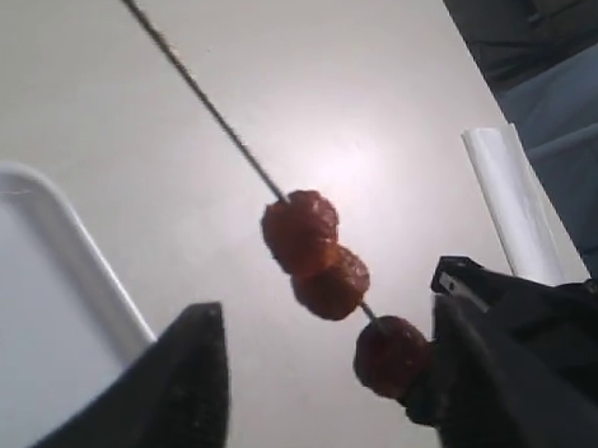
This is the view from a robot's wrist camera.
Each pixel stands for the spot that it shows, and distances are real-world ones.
The segment joining the spot at pixel (x=145, y=112) and the spot at pixel (x=280, y=410) has a length of 21.0 cm.
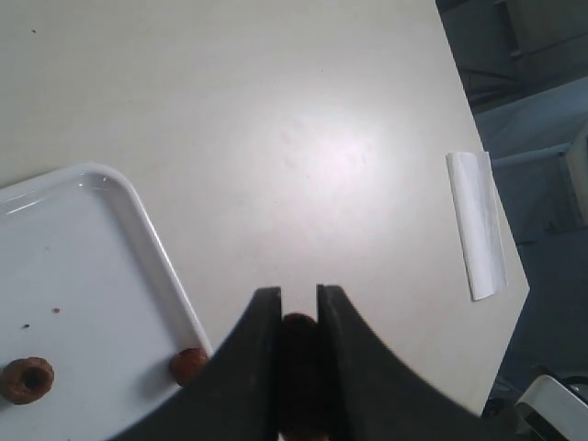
The segment joining the reddish-brown date located at (x=299, y=327) and the spot at pixel (x=134, y=170) has a length of 24.8 cm.
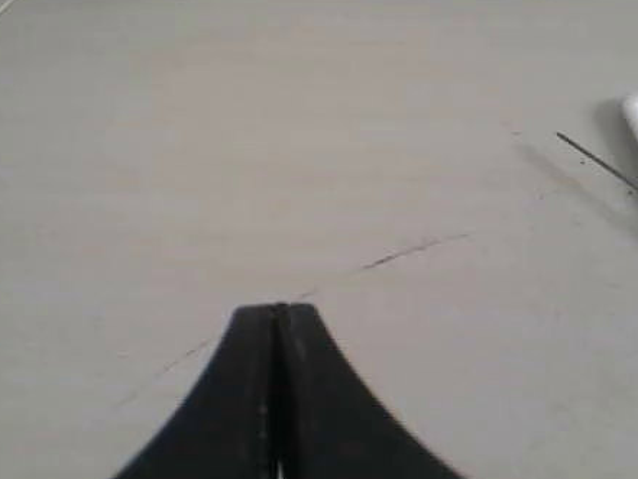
The segment joining the spot at pixel (x=373, y=142) and the spot at pixel (x=598, y=390) has a length of 20.7 cm.
